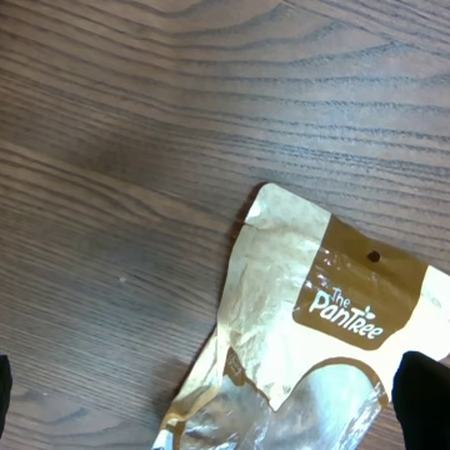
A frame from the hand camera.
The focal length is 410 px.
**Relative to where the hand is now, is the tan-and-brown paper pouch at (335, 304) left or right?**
Right, judging by the image.

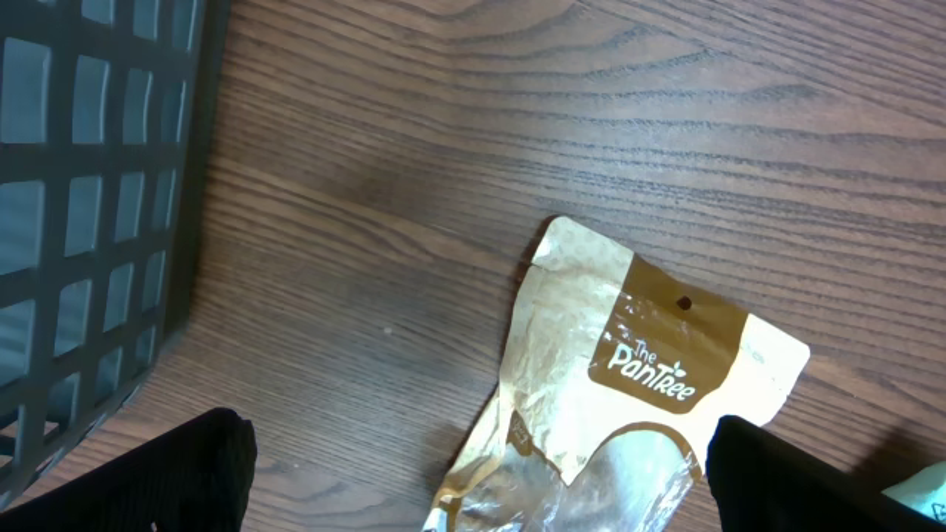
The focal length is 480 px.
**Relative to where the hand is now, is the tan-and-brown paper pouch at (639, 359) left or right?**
Right, judging by the image.

